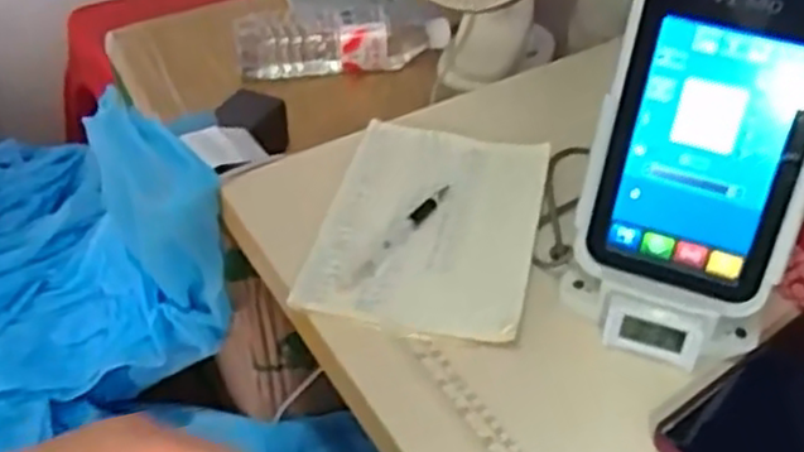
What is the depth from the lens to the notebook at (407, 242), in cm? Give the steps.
Edges: (319, 227), (532, 263)
Real size across the view ≈ 16.2 cm
Size in pixels = √((532 - 319)² + (263 - 227)²) = 216 px
Focal length ≈ 890 px
Distance from the camera = focal length · real size / size in pixels = 890 · 16.2 / 216 = 66.8 cm
